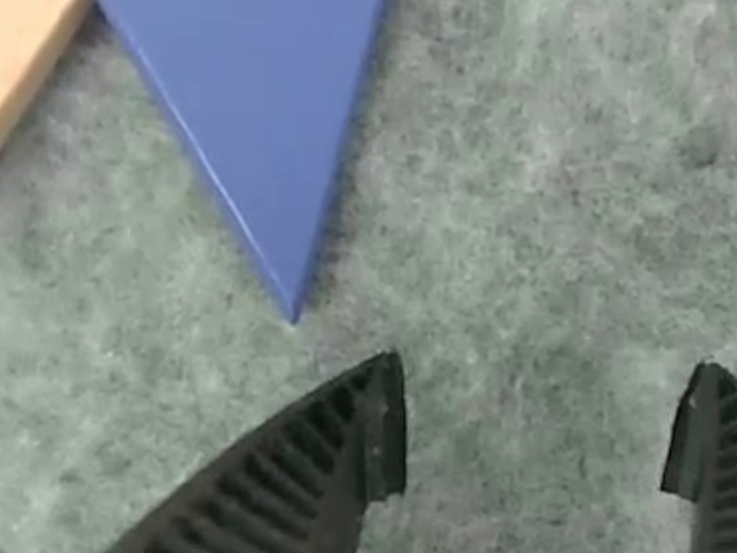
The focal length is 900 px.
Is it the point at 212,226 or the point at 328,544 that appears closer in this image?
the point at 328,544

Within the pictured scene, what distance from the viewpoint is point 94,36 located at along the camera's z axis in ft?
0.399

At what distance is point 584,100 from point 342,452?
6.4 cm

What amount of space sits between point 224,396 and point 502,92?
5.8 cm

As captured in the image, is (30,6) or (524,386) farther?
(524,386)

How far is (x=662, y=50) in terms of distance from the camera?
0.132m

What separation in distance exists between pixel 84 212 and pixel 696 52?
0.297 ft

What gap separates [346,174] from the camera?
12.7 cm

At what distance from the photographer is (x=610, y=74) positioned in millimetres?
131

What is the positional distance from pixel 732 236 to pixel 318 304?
64mm

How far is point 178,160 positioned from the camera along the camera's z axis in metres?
0.124

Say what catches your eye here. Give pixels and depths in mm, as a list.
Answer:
- dark-blue triangle (268,44): 114 mm

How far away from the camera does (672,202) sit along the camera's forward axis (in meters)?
0.134

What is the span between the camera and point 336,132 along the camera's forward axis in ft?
0.383

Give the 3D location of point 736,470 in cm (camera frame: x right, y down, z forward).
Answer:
(4.3, 2.3, 10.5)

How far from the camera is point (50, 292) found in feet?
0.405

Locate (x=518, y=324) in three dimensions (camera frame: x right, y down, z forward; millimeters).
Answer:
(22, 7, 132)

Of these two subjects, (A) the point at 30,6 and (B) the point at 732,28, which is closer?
(A) the point at 30,6
